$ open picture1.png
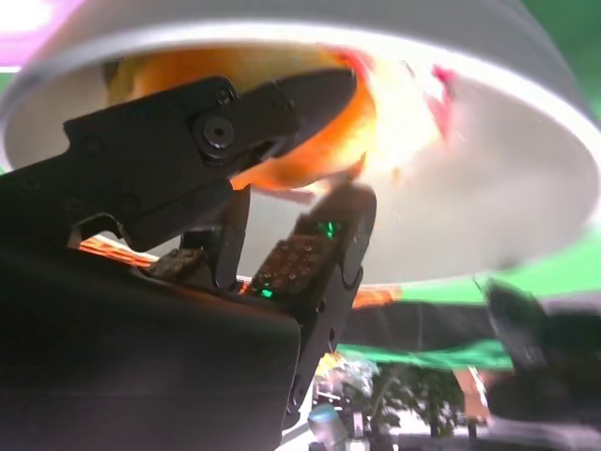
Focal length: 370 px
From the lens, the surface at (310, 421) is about 147.1 centimeters away.
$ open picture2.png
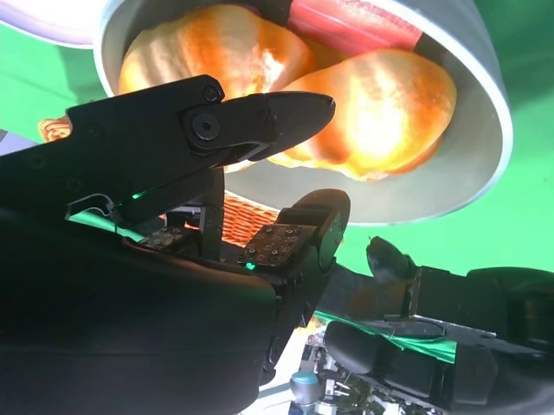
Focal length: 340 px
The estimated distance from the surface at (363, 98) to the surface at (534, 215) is 28.8 centimeters.
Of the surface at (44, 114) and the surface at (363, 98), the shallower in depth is the surface at (363, 98).
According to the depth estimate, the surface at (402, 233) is 48.9 centimeters from the camera.
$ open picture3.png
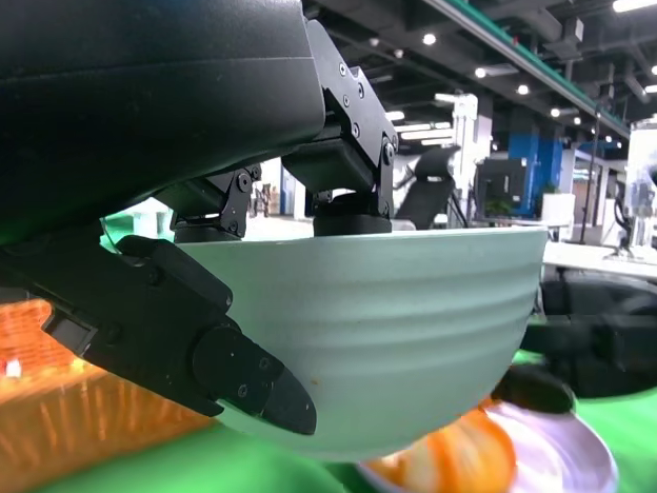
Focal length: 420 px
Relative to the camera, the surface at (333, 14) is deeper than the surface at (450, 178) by 189.4 centimeters.
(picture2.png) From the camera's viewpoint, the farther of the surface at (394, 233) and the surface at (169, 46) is the surface at (394, 233).
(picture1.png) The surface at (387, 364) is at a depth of 104.5 centimeters.
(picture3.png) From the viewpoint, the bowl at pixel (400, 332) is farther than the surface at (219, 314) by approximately 2.3 centimeters.
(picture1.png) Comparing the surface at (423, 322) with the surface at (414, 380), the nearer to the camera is the surface at (423, 322).
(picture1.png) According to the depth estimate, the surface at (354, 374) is 96.9 centimeters from the camera.
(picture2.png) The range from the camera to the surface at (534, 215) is 34.2 centimeters.
